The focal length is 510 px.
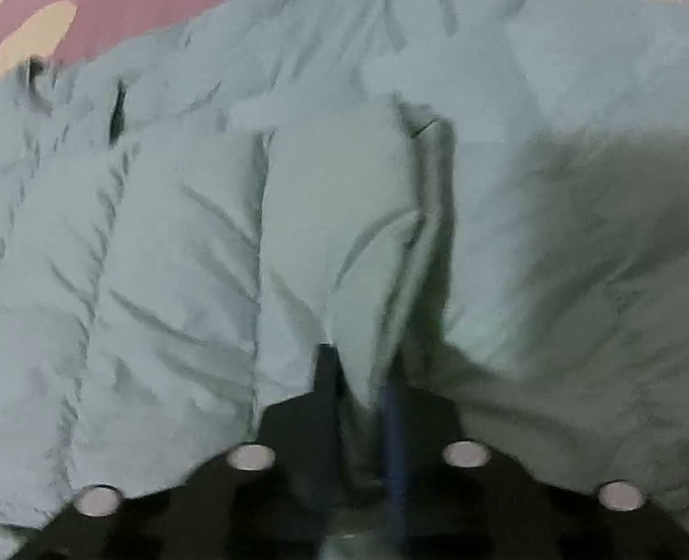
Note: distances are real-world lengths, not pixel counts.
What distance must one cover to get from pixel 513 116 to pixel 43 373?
18.0 centimetres

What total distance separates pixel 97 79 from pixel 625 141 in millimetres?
232

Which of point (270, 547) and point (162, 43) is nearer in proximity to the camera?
point (270, 547)

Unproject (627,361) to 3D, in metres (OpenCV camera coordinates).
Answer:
(0.071, 0.022, 0.111)

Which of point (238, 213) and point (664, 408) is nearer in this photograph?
point (664, 408)

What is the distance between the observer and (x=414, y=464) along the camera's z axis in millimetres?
81

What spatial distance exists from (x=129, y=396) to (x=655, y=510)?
0.14 m

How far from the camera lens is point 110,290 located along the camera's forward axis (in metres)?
0.16

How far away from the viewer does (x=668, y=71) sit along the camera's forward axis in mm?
133

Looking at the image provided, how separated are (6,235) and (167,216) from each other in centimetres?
9.5

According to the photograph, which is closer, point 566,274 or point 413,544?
point 413,544

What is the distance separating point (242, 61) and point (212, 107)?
0.98 inches

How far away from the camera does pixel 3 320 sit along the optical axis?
0.545 ft

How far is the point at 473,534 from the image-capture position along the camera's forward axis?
67 millimetres

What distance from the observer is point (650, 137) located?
0.418ft

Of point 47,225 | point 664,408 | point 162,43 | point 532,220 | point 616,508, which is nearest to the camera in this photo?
point 616,508

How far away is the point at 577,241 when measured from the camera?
123 millimetres

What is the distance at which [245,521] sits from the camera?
0.232 feet

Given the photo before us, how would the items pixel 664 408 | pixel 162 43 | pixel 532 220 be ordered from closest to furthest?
pixel 664 408
pixel 532 220
pixel 162 43

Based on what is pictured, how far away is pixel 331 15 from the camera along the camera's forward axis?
0.18m

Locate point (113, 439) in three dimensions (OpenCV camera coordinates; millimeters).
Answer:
(-69, 49, 134)

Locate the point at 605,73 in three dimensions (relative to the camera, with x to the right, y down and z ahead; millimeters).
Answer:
(87, -67, 140)

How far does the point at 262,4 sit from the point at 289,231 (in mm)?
126
